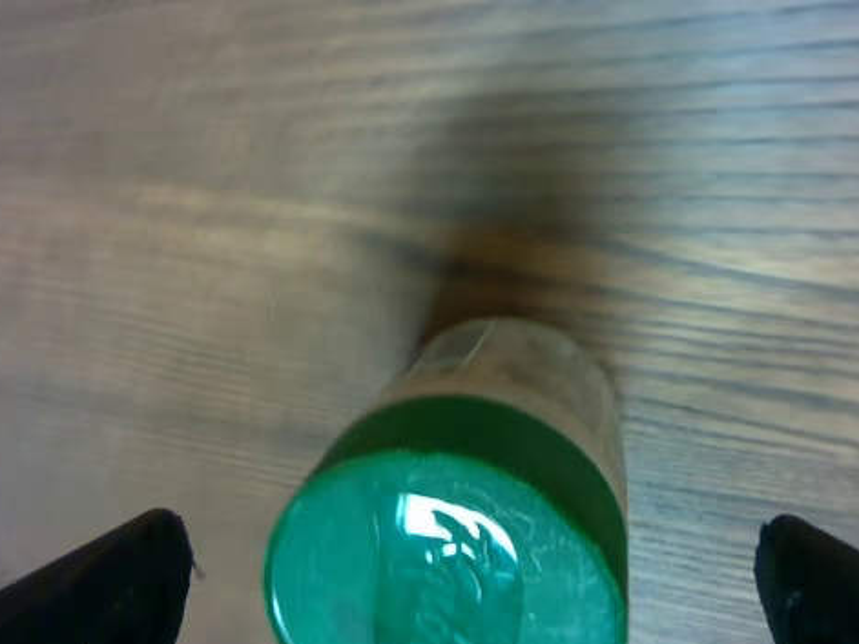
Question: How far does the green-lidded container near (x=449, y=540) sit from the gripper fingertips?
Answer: roughly 0.006 m

